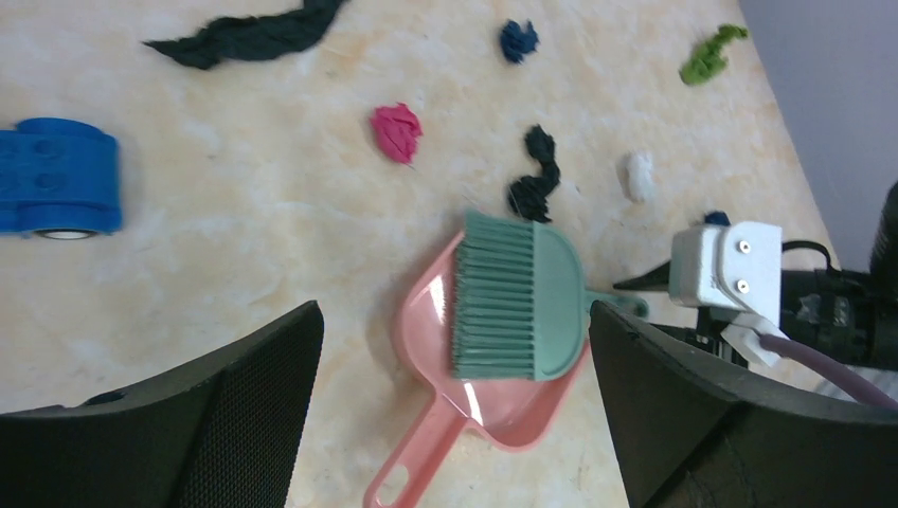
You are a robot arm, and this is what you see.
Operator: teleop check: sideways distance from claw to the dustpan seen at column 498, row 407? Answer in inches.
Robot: 1.2 in to the right.
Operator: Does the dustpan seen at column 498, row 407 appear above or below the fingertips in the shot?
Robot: In the shot, the dustpan seen at column 498, row 407 is below the fingertips.
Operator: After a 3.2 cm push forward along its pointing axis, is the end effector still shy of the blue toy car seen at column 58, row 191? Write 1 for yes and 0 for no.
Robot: 1
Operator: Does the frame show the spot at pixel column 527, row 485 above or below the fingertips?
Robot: In the frame, the spot at pixel column 527, row 485 is below the fingertips.
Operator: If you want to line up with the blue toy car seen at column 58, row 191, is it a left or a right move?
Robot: Left, as far as I can tell.
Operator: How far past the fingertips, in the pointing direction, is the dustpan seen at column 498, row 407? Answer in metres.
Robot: Something like 0.048 m.
